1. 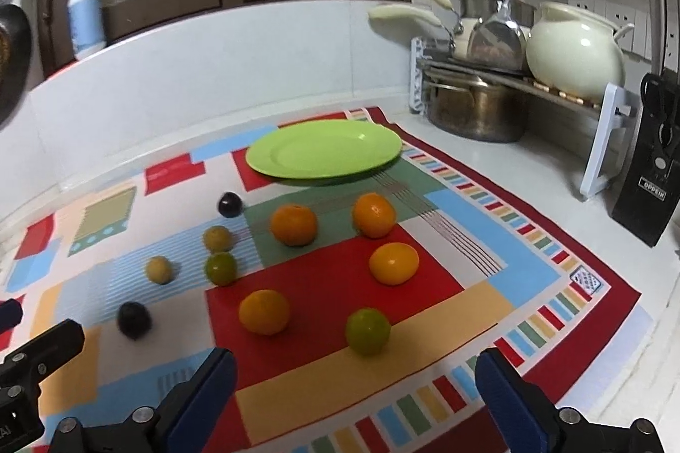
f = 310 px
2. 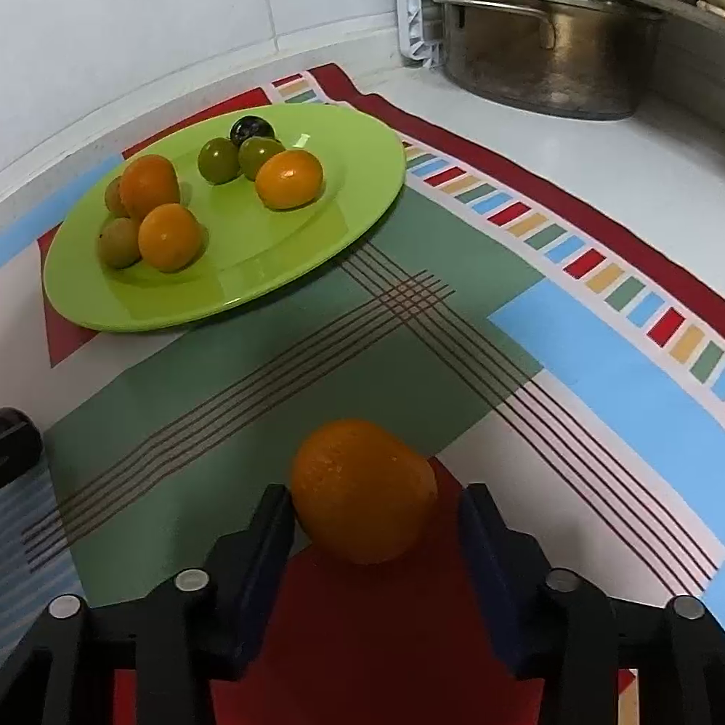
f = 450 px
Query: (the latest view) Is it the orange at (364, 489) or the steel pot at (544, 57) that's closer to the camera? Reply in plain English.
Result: I'd say the orange.
